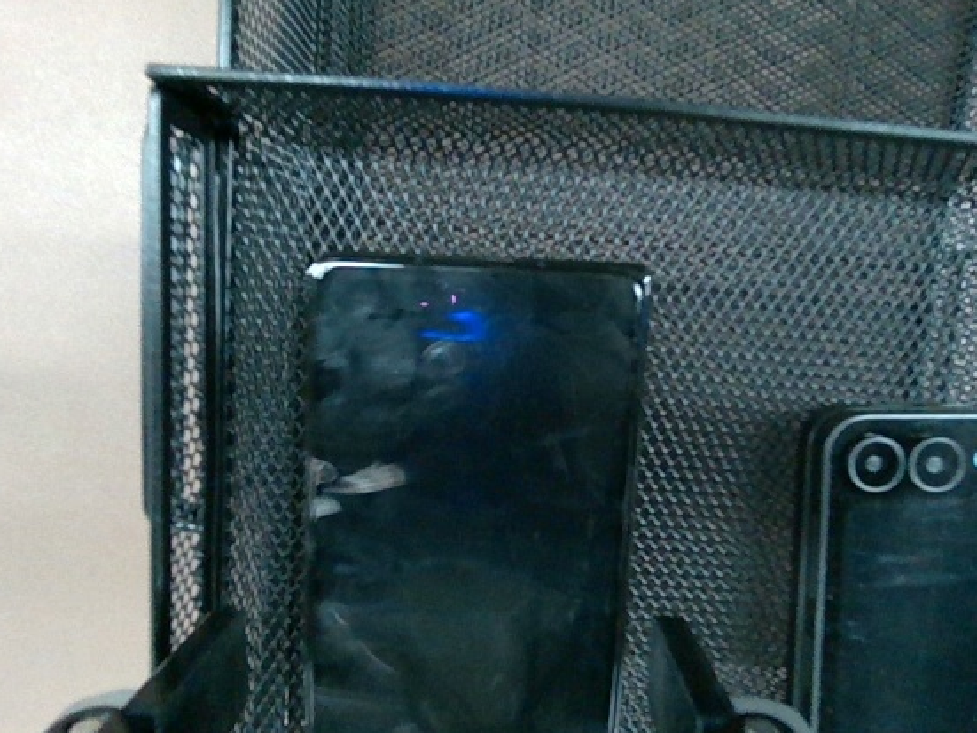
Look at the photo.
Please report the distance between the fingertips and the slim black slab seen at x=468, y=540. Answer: Around 1.0 in
